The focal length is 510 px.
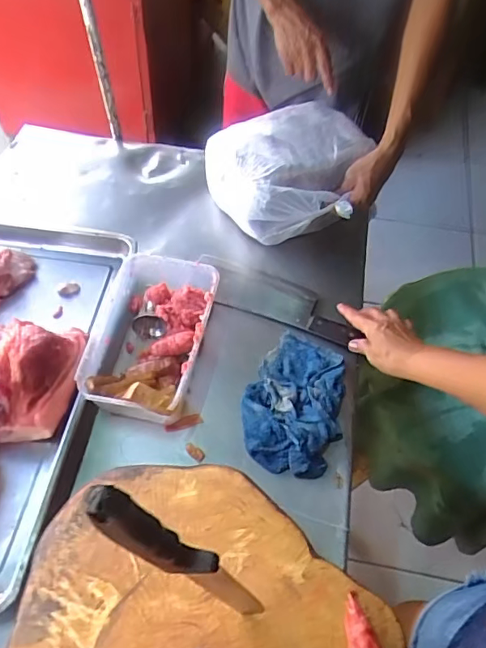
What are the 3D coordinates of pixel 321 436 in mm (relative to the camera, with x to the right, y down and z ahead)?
(111, 159, 713)

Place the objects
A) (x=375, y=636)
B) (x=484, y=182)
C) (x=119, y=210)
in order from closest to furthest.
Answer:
(x=375, y=636)
(x=119, y=210)
(x=484, y=182)

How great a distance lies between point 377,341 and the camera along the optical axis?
69.7 centimetres

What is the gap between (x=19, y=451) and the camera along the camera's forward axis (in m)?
0.747

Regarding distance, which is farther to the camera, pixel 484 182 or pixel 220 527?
pixel 484 182

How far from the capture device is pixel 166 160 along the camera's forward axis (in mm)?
1069

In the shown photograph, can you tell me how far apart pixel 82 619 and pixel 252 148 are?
717mm

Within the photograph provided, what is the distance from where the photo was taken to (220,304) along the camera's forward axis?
84.5 centimetres

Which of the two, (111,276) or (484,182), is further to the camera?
(484,182)

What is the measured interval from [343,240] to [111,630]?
70.1 cm

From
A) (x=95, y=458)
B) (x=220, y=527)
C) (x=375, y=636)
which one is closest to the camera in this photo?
(x=375, y=636)

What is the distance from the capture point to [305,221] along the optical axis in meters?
0.847

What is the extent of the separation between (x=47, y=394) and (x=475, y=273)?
84.0cm

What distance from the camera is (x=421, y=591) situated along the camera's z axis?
120.5 cm

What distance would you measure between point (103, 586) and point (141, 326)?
385 mm

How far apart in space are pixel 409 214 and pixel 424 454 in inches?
53.39

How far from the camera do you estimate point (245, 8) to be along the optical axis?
102.1 centimetres

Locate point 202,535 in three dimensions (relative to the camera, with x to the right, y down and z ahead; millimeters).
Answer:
(-47, 241, 575)

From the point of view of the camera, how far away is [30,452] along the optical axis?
748 millimetres

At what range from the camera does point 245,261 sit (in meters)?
0.899

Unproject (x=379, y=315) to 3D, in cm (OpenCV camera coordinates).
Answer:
(19.9, -1.2, 73.7)

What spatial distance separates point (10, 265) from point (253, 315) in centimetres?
41.9

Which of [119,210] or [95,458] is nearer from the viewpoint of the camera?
[95,458]
